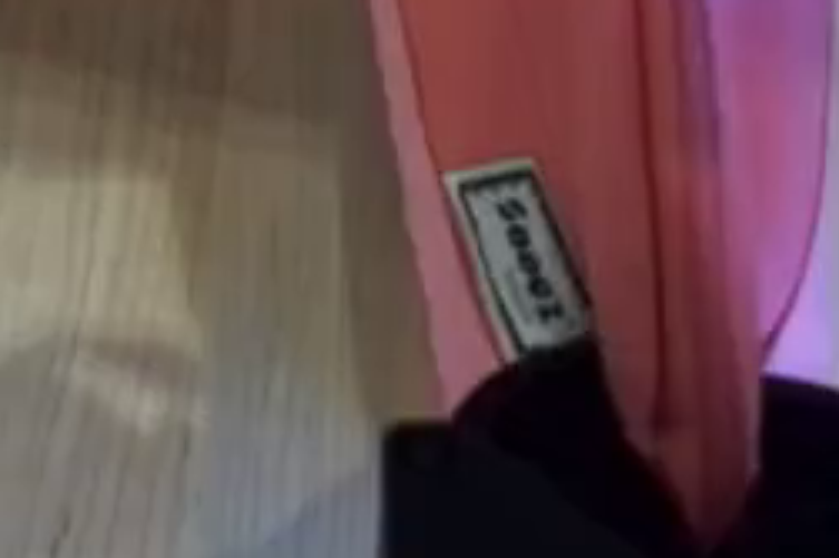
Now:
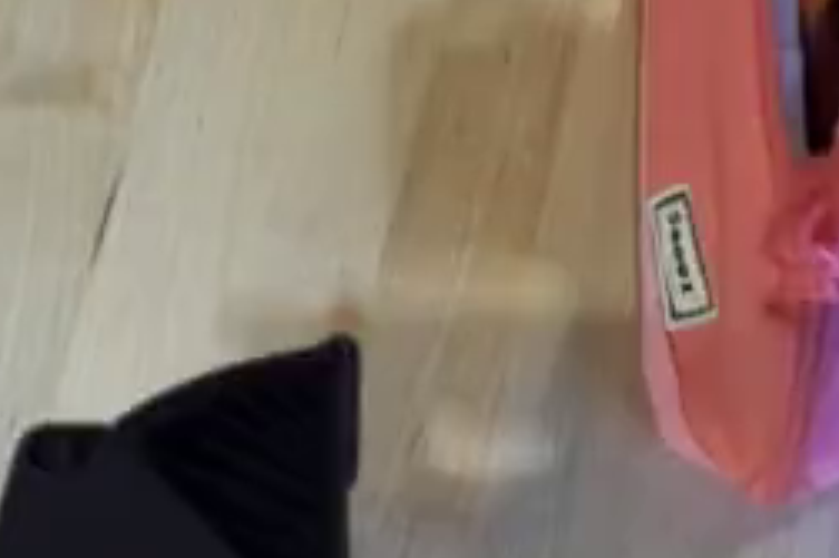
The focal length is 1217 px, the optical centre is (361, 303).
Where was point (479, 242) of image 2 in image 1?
[122, 209]
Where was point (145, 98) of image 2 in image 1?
out of view
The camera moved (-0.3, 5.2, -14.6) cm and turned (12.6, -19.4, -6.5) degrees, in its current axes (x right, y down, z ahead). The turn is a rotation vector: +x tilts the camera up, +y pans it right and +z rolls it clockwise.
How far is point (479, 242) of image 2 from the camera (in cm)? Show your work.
Same point in image 1: (122, 209)
Lens distortion: small
With the camera's turn undone = (122, 209) rotated by (-12.6, 19.4, 6.5) degrees = (536, 477)
Shift in y = 477 - 242 = 235 px
Pixels from centre = 477 - 303 = 174 px
Depth = (focal length × move down - pixels from centre × move ahead) / shift = (1217 × 5.2 - 174 × (-14.6)) / 235 = (6328.4 - (-2540.4)) / 235 = 8868.8 / 235 = 37.7 cm
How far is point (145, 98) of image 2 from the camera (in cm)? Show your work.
Same point in image 1: out of view, so can't triangulate
Depth by eye ≈ 39.8 cm
